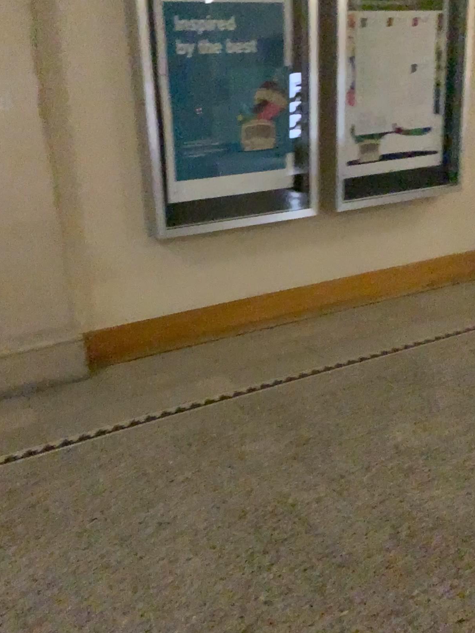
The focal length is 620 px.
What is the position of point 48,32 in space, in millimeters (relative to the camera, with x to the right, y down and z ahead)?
(-927, -1389, 2976)

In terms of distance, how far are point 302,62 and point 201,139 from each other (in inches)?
32.2

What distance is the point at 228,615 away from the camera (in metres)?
1.90

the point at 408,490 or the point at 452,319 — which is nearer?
the point at 408,490

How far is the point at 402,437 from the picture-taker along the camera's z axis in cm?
278

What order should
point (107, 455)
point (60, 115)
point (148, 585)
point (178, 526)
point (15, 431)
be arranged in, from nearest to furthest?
1. point (148, 585)
2. point (178, 526)
3. point (107, 455)
4. point (15, 431)
5. point (60, 115)

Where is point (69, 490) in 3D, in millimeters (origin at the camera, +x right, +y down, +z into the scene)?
(-673, 695, 2505)

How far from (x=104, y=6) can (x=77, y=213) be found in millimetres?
1075

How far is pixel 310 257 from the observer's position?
421cm

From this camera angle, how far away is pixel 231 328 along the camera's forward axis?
4.02 metres

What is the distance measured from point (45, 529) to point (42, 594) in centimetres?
33

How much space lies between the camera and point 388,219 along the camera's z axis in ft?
14.6

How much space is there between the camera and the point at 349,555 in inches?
82.9

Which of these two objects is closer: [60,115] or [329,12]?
[60,115]

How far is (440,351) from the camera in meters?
3.63

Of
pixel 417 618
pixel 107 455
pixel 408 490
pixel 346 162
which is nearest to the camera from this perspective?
pixel 417 618

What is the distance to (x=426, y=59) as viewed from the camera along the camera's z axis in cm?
409

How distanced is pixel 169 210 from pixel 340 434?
5.26ft

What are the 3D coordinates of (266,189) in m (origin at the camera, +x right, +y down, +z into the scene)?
(0.18, -0.78, 3.83)

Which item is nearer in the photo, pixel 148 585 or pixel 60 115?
pixel 148 585

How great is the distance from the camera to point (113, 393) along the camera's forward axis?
130 inches

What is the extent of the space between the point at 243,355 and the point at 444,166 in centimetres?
205

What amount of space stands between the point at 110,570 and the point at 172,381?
1430 mm
